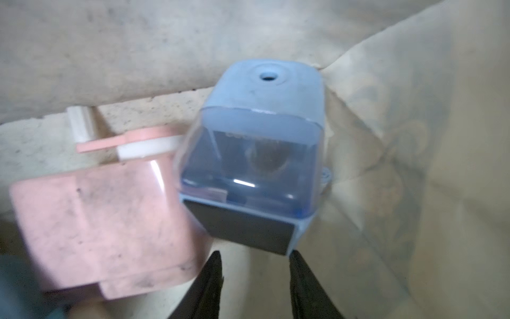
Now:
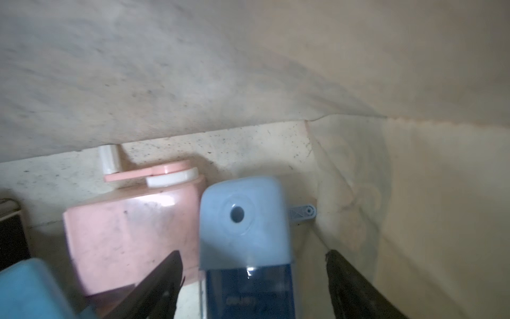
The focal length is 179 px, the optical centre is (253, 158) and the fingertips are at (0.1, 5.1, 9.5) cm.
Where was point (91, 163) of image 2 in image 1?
[59, 134]
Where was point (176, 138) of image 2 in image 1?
[161, 99]
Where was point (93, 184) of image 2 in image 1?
[65, 161]
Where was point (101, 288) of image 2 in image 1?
[59, 284]
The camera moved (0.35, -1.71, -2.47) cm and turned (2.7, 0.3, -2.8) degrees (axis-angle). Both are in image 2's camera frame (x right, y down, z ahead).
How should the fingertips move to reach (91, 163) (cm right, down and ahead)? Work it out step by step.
Match in image 1: (59, 134)
Lens distortion: small
With the camera's turn undone = (59, 134) rotated by (-2.7, -0.3, 2.8) degrees = (59, 133)
Shift in x = 59 − 91 = -32 px
Pixels from centre = 59 − 253 = -194 px
Depth = (focal length × move right − pixels from centre × move ahead) ÷ shift = (179 × 0.35 − (-194) × (-2.47)) ÷ (-32) = (62.65 − 479.18) ÷ (-32) = -416.53 ÷ (-32) = 13.0 cm
Right of the camera = (x − centre x) × depth ÷ focal length = (91 − 253) × 13.0 ÷ 179 = -11.8 cm
Down from the camera = (y − centre y) × depth ÷ focal length = (163 − 158) × 13.0 ÷ 179 = 0.4 cm
Offset = (right, down, depth) − fingertips = (-11.8, 0.4, 13.0) − (0.1, 5.1, 9.5) = (-11.9, -4.7, 3.5) cm
Between the fingers? no
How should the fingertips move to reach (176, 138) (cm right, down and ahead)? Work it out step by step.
Match in image 1: (161, 99)
Lens distortion: small
With the camera's turn undone = (161, 99) rotated by (-2.7, -0.3, 2.8) degrees = (164, 104)
Shift in y = 104 − 138 = -34 px
Pixels from centre = 104 − 158 = -54 px
Depth = (focal length × move down − pixels from centre × move ahead) ÷ shift = (179 × (-1.71) − (-54) × (-2.47)) ÷ (-34) = (-306.09 − 133.38) ÷ (-34) = -439.47 ÷ (-34) = 12.9 cm
Right of the camera = (x − centre x) × depth ÷ focal length = (176 − 253) × 12.9 ÷ 179 = -5.5 cm
Down from the camera = (y − centre y) × depth ÷ focal length = (138 − 158) × 12.9 ÷ 179 = -1.4 cm
Offset = (right, down, depth) − fingertips = (-5.5, -1.4, 12.9) − (0.1, 5.1, 9.5) = (-5.6, -6.5, 3.4) cm
Between the fingers? no
